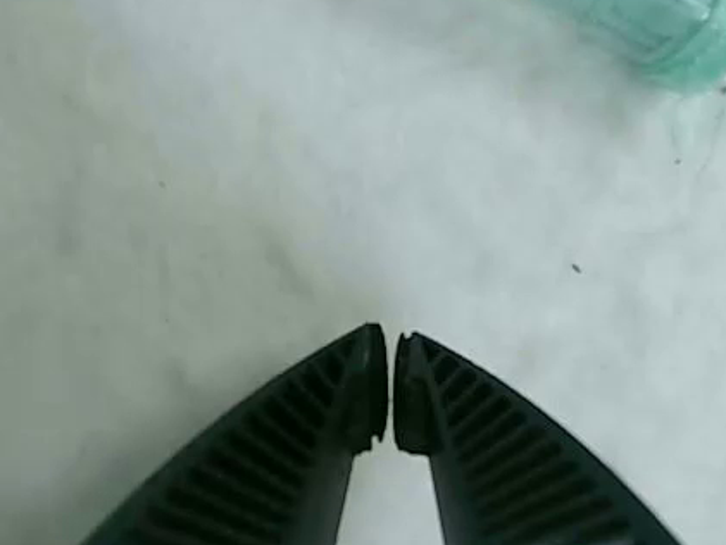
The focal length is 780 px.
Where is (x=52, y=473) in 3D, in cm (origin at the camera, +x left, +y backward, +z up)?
(6.0, -16.1, -3.9)

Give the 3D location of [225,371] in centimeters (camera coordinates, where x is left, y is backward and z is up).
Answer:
(2.8, -16.4, -2.0)

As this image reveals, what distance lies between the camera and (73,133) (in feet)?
0.549

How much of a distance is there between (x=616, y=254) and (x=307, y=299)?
0.072 m

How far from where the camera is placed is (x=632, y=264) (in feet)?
0.569

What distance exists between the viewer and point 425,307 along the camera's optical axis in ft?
0.559

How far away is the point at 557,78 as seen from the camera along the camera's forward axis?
0.177 metres

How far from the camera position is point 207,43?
0.171m

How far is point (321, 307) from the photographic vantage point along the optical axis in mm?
168

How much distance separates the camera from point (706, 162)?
17.9 centimetres

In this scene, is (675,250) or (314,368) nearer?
(314,368)

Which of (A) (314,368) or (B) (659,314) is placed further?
(B) (659,314)

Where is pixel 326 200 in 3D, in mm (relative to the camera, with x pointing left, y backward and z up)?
(8, -170, 16)

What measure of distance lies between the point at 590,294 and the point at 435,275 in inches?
1.42

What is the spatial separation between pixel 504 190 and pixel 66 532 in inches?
4.48

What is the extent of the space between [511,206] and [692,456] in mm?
72

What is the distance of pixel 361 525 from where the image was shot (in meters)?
0.164

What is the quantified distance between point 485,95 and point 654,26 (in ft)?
0.132

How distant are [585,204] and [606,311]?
0.99 inches

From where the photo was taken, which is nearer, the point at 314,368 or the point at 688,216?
the point at 314,368

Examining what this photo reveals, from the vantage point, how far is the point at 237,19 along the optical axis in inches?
6.77
